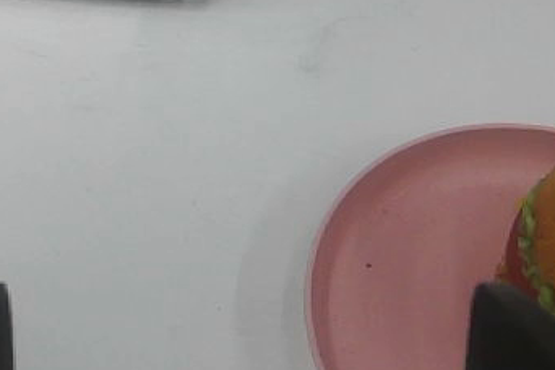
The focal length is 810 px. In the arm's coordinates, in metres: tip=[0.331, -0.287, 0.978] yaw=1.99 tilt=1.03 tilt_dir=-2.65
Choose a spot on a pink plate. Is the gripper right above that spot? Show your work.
Pink plate: at (404, 275)
Spot straight below the gripper: below the picture
Error right in the picture ≈ 0.061 m
Error up in the picture ≈ 0.139 m
Picture right, in the arm's axes = (cos(yaw), sin(yaw)) = (cos(1.99), sin(1.99)) = (-0.407, 0.913)
Picture up, in the arm's axes = (-sin(yaw), cos(yaw)) = (-0.913, -0.407)
Move = error right × picture right + error up × picture up = 0.061 × (-0.407, 0.913) + 0.139 × (-0.913, -0.407) = (-0.152, -0.001) m
New position = tip + move = (0.331, -0.287) + (-0.152, -0.001) = (0.179, -0.288) m
Length of the move = √((-0.152)² + (-0.001)²) = 0.152 m
Lined up (within 0.02 m)? 0.152 ≥ 0.02, so no
